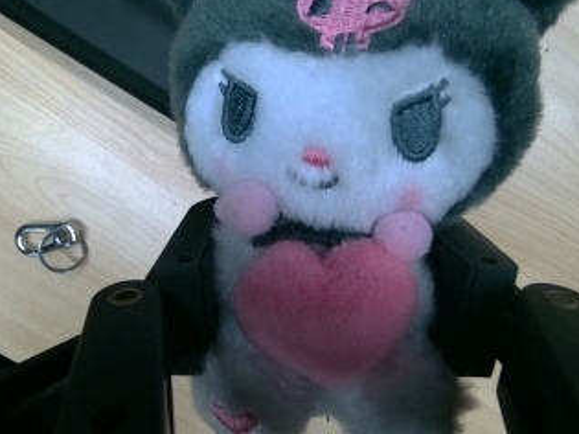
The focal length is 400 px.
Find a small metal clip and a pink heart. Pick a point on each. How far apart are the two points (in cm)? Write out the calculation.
Small metal clip: pixel (39, 238), depth: about 28.6 cm
Pink heart: pixel (324, 309), depth: about 7.2 cm
Offset in the image plane: about 18.4 cm
Depth offset = 28.6 - 7.2 = 21.4 cm
Distance = sqrt(offset in the image plane^2 + depth offset^2) = sqrt(18.4^2 + 21.4^2) = 28.2 cm
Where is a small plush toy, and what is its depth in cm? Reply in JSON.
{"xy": [357, 103], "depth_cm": 6.8}
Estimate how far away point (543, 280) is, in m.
0.275
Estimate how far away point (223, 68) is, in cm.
6.9
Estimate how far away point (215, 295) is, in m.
0.080
